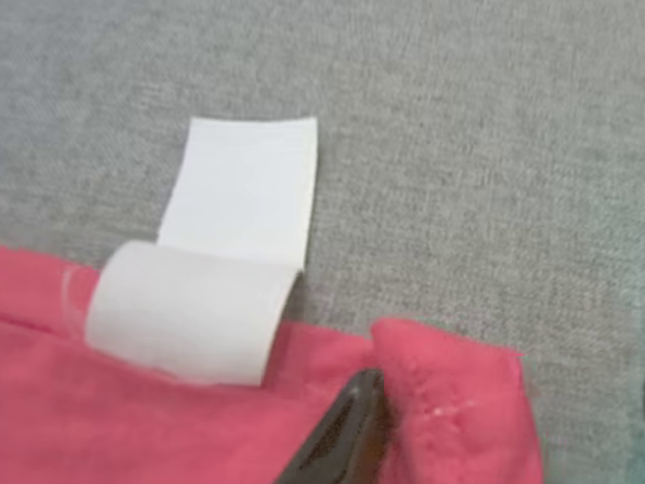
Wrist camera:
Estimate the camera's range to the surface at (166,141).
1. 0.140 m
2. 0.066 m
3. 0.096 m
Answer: 1
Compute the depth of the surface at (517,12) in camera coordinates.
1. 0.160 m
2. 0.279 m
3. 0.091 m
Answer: 1
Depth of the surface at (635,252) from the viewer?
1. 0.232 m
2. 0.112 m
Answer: 2
